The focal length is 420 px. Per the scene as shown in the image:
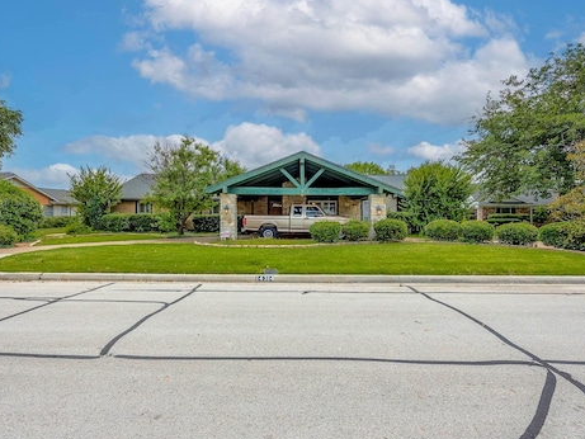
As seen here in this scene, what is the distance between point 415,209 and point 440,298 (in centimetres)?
1487

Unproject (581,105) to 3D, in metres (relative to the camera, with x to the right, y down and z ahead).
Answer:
(16.56, -6.50, 23.56)

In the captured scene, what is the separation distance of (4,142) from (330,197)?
23.3 m

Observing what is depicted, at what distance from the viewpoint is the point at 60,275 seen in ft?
34.6

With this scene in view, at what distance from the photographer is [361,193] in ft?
66.0

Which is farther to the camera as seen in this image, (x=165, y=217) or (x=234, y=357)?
(x=165, y=217)

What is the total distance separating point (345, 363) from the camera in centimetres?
434

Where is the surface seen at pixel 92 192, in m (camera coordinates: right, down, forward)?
(-13.61, -1.87, 28.61)

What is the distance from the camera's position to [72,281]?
10.4 m

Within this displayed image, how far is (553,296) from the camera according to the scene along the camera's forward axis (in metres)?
8.48

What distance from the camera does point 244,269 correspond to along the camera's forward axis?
11214 mm

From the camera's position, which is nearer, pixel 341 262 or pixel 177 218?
pixel 341 262

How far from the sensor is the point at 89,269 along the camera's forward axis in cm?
1106

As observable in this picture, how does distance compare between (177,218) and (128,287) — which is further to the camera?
(177,218)

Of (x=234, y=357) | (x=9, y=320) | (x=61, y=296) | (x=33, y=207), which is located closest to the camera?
(x=234, y=357)

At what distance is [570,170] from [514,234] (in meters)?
12.3

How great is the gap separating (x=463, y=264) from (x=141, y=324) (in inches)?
346

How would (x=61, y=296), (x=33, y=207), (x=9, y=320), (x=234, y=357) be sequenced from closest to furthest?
(x=234, y=357) → (x=9, y=320) → (x=61, y=296) → (x=33, y=207)

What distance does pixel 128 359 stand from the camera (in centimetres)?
447

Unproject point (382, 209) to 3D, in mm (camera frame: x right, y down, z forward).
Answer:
(4212, -450, 19469)

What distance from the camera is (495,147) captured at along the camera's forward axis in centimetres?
2692

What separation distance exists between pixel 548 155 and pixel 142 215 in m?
26.1

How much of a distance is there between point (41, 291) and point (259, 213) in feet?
65.6
